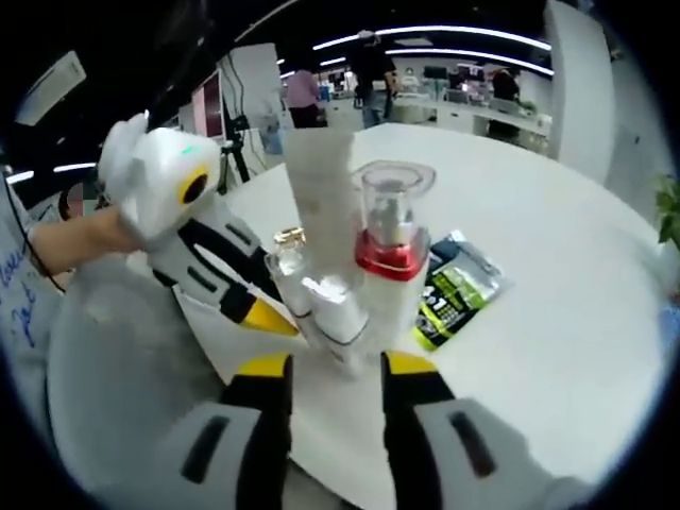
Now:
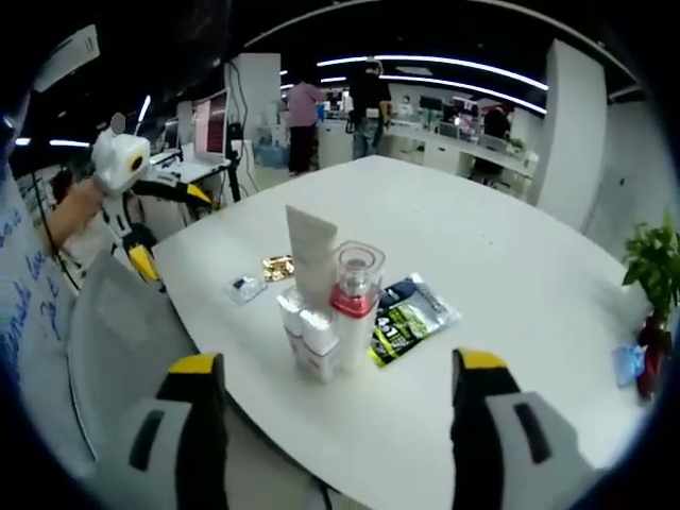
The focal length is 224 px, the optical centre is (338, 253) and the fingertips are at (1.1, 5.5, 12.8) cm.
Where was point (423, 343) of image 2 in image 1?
[479, 314]
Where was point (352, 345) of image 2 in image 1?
[393, 324]
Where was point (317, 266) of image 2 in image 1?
[331, 208]
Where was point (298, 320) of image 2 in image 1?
[300, 290]
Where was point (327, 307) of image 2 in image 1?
[349, 268]
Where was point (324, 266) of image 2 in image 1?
[342, 206]
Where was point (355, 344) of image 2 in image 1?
[397, 322]
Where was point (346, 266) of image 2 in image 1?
[376, 193]
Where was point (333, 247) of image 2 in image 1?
[351, 167]
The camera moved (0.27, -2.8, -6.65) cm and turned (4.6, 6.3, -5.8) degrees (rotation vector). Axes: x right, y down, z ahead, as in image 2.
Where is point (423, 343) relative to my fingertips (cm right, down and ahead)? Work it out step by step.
Same point in image 1: (479, 314)
Lens distortion: too large to triangulate
Depth ≈ 27.6 cm
Right of the camera ≈ 11.8 cm
Down from the camera ≈ 12.4 cm
Offset = (right, down, depth) - fingertips = (11.8, 12.4, 27.6) - (1.1, 5.5, 12.8) = (10.7, 6.9, 14.8) cm
Between the fingers? no
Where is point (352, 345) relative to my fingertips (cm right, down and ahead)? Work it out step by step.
Same point in image 1: (393, 324)
Lens distortion: small
Corrected for the turn = (393, 324) rotated by (-4.6, -6.3, 5.8) degrees = (360, 347)
Disparity in x = 360 - 352 = 8 px, too small to triangulate
Depth ≈ 20.7 cm
Right of the camera ≈ 1.4 cm
Down from the camera ≈ 9.1 cm
Offset = (right, down, depth) - fingertips = (1.4, 9.1, 20.7) - (1.1, 5.5, 12.8) = (0.3, 3.6, 7.9) cm
Between the fingers? no
